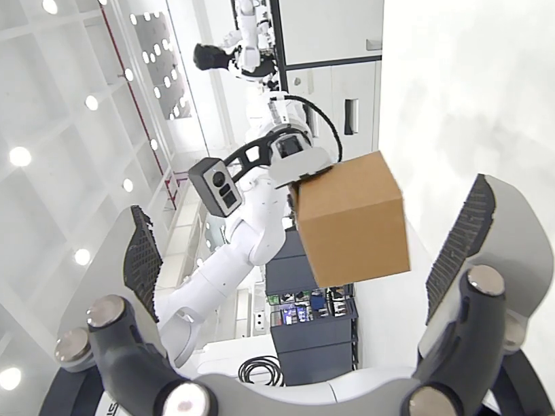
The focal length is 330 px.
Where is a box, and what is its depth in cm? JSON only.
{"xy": [349, 211], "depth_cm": 24.3}
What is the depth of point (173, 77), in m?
5.797
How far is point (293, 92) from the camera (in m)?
0.925
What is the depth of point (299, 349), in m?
4.235
